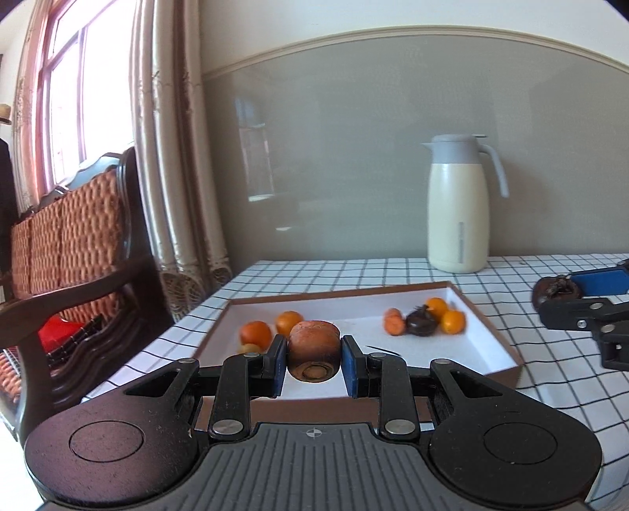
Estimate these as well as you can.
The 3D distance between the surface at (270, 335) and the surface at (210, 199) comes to 47 cm.
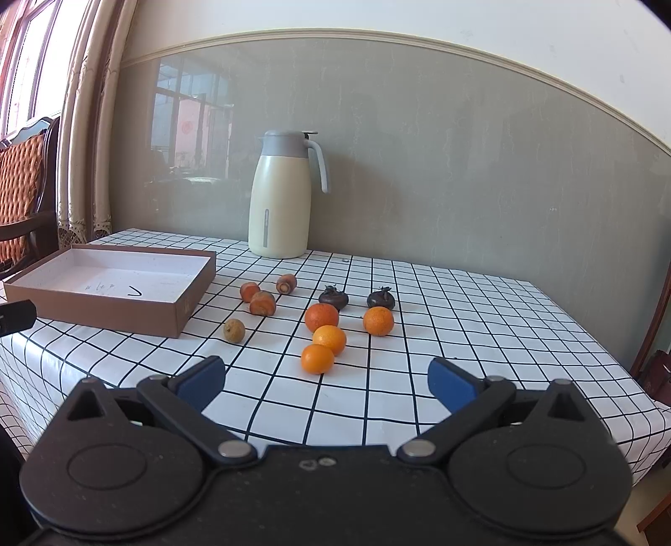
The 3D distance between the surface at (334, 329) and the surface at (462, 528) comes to 31 cm.
